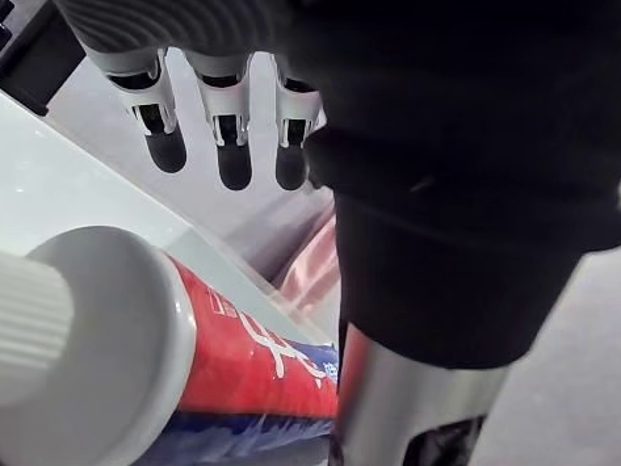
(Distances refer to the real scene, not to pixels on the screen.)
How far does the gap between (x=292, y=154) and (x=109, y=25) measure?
12.0cm

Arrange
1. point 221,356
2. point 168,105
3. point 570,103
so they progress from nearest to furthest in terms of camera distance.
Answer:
point 570,103 → point 221,356 → point 168,105

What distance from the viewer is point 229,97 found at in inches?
6.42

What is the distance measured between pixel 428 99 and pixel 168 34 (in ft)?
0.163

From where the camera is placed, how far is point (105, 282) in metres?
0.058

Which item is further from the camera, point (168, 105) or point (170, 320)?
point (168, 105)

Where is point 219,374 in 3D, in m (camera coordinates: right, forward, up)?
(-0.015, 0.065, -0.023)

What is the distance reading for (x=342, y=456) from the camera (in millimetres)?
74

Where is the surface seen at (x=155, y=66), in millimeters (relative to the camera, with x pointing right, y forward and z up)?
(-48, 125, 52)

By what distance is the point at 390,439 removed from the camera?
0.066 meters

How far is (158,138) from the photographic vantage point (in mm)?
179

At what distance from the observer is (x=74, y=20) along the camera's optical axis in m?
0.072

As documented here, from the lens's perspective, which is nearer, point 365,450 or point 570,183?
point 570,183

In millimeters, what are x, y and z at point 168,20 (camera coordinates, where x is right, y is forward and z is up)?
(-23, 65, 34)

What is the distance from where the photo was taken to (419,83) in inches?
1.73

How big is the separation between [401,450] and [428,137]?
2.00 inches

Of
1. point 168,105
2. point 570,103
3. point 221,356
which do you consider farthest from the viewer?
point 168,105

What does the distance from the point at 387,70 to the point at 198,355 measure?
4.7 cm

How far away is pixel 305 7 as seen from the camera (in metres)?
0.051

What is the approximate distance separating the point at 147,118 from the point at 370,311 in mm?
143

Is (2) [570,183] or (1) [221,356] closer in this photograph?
(2) [570,183]

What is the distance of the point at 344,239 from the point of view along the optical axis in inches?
2.49
